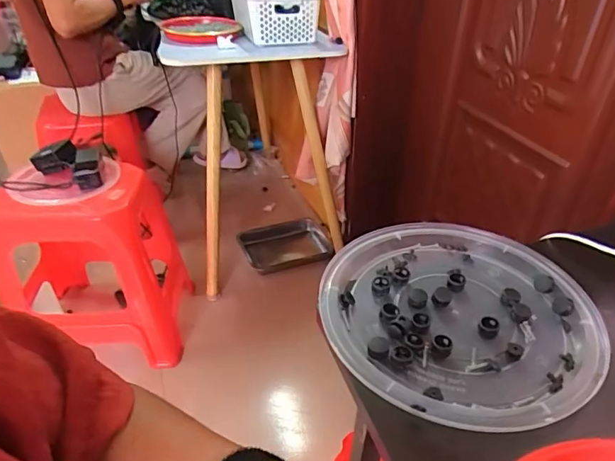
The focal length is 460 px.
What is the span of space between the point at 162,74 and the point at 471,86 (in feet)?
3.055

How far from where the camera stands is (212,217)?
4.904ft

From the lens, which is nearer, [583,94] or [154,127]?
[583,94]

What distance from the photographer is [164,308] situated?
1.298 m

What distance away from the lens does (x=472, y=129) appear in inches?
47.44

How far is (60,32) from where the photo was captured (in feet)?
4.065

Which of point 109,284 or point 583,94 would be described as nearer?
point 583,94

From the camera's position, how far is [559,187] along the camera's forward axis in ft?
3.071

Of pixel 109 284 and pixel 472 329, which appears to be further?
pixel 109 284

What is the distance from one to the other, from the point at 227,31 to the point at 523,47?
742 millimetres

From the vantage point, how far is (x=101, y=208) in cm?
106.4

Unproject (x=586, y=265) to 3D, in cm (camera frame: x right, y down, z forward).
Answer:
(29.8, 3.7, 46.6)

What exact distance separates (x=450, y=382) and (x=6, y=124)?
1809 millimetres

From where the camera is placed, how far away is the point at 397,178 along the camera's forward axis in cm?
159.5

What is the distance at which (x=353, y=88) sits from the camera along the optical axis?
1315 millimetres

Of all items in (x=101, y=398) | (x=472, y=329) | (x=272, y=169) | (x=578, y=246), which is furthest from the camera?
(x=272, y=169)

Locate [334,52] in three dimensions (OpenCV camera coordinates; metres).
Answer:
(0.080, -0.480, 1.281)

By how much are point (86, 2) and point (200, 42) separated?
10.99 inches

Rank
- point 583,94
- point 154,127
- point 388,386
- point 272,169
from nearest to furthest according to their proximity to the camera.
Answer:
point 388,386 < point 583,94 < point 154,127 < point 272,169

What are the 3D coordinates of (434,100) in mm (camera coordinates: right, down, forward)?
(398, -396, 1424)

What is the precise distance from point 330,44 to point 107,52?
2.089 feet

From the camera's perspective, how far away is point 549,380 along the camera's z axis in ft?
1.087

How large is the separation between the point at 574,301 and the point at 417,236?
160 mm
